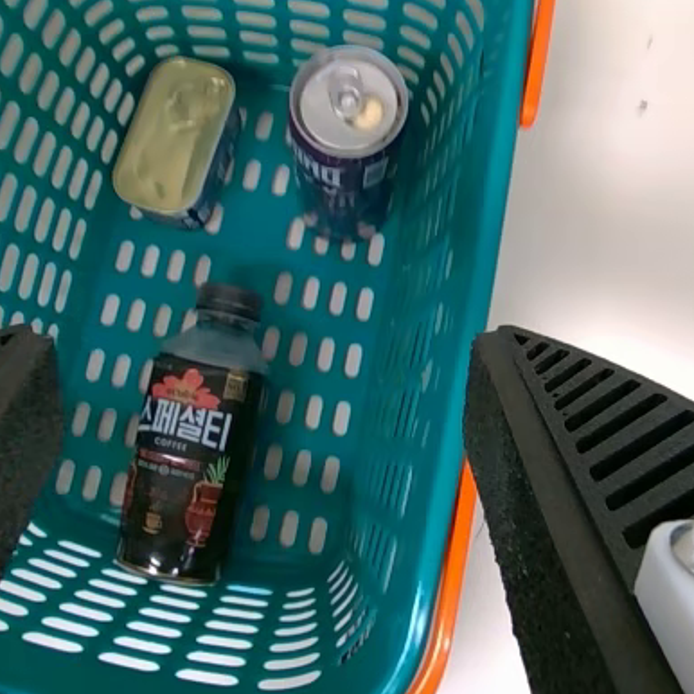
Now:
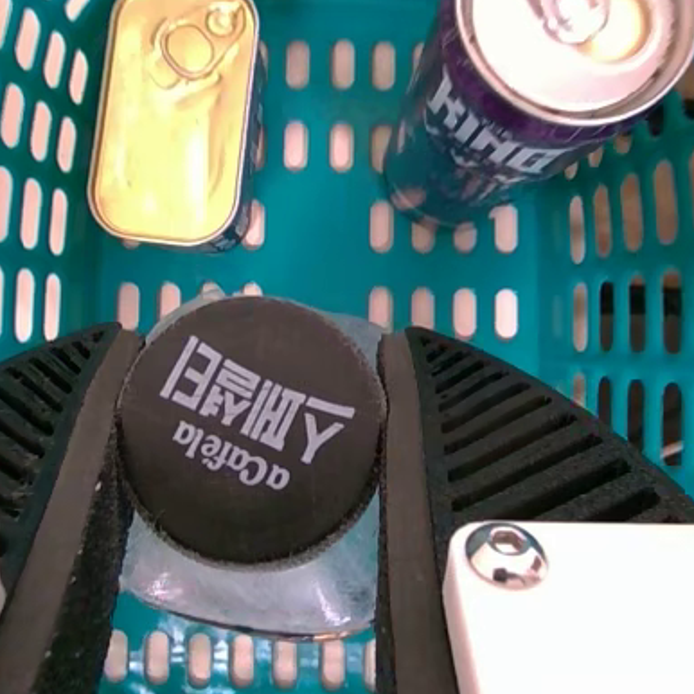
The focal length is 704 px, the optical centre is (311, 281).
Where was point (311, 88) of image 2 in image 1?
[270, 142]
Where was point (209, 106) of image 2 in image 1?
[195, 136]
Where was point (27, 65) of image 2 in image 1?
[96, 94]
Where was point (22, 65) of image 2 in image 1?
[92, 93]
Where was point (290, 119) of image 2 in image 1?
[252, 158]
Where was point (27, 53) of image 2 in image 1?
[97, 87]
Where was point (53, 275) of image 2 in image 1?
[82, 220]
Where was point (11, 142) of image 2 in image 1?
[76, 135]
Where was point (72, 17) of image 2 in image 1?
[129, 72]
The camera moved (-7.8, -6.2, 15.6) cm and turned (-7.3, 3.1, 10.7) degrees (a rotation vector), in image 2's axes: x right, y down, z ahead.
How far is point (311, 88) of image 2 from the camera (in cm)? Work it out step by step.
Match in image 1: (270, 142)
Lens distortion: small
Without the rotation = (270, 142) rotated by (7.3, -3.1, -10.7) degrees = (195, 60)
Shift in x = 195 - 311 = -116 px
Pixels from centre = 195 - 311 = -116 px
Depth = (focal length * move right - pixels from centre * move ahead) / shift = (704 * (-7.8) - (-116) * 15.6) / (-116) = (-5491.2 - (-1809.6)) / (-116) = -3681.6 / (-116) = 31.7 cm
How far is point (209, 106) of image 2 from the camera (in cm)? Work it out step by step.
Match in image 1: (195, 136)
Lens distortion: small
Without the rotation = (195, 136) rotated by (7.3, -3.1, -10.7) degrees = (116, 67)
Shift in x = 116 - 209 = -93 px
Pixels from centre = 116 - 311 = -195 px
Depth = (focal length * move right - pixels from centre * move ahead) / shift = (704 * (-7.8) - (-195) * 15.6) / (-93) = (-5491.2 - (-3042)) / (-93) = -2449.2 / (-93) = 26.3 cm
